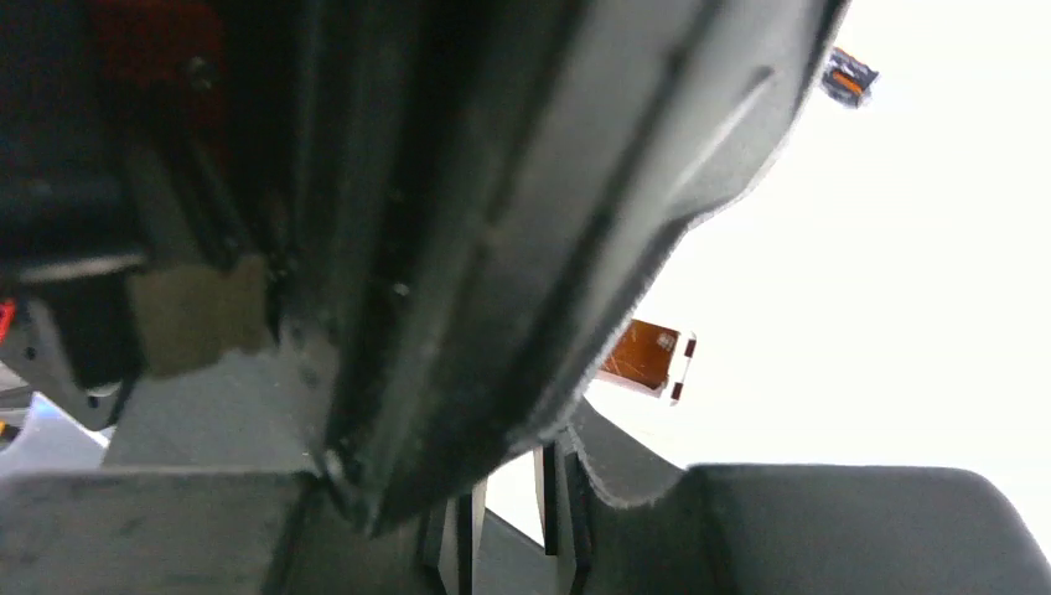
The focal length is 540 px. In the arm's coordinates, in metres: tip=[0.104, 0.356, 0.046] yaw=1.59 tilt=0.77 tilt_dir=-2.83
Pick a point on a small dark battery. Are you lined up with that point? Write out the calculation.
Small dark battery: pixel (848, 77)
Where the gripper would land if it went straight down: (544, 331)
Error right in the picture ≈ 0.090 m
Error up in the picture ≈ 0.080 m
Picture right, in the arm's axes = (cos(yaw), sin(yaw)) = (cos(1.59), sin(1.59)) = (-0.019, 1.000)
Picture up, in the arm's axes = (-sin(yaw), cos(yaw)) = (-1.000, -0.019)
Move = error right × picture right + error up × picture up = 0.090 × (-0.019, 1.000) + 0.080 × (-1.000, -0.019) = (-0.082, 0.088) m
Goal = tip + move = (0.104, 0.356) + (-0.082, 0.088) = (0.022, 0.444) m
Distance to move = √((-0.082)² + 0.088²) = 0.120 m
Lined up (within 0.02 m)? 0.120 ≥ 0.02, so no
